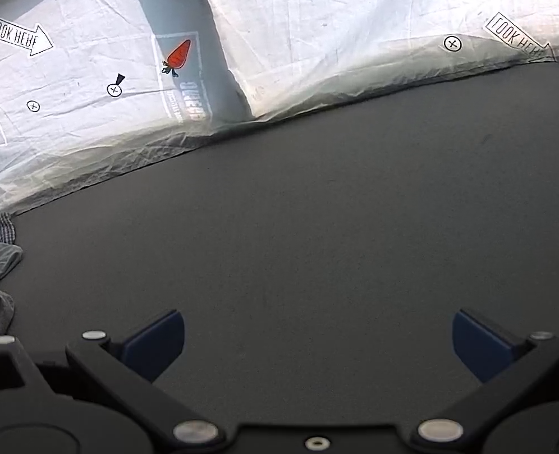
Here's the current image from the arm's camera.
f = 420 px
- What's farther from the viewpoint: point (320,232) or the white sheet at (313,4)?
- the white sheet at (313,4)
- From the viewpoint of this shot, is point (58,298) under 10 in away? (Y/N)
- N
- Tell me whether point (345,97) is closer to the camera than point (18,327). (Y/N)
- N
- Determine the distance from the white sheet at (313,4) to point (418,44).
- 7.5 in
- I want to know how far point (256,367) is from the camera.
- 14.1 in
